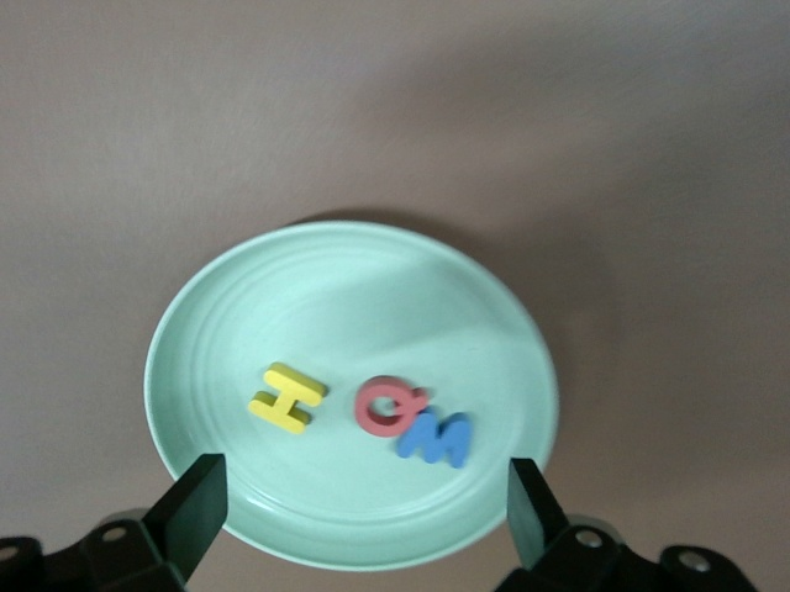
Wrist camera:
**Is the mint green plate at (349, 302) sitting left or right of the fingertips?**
left

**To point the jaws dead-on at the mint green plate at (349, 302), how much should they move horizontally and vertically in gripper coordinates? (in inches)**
0.5 in to the left / 2.2 in up

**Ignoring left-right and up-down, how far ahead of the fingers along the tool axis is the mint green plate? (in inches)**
3.0 in

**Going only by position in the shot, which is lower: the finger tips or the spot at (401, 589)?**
the spot at (401, 589)

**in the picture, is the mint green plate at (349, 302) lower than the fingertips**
no

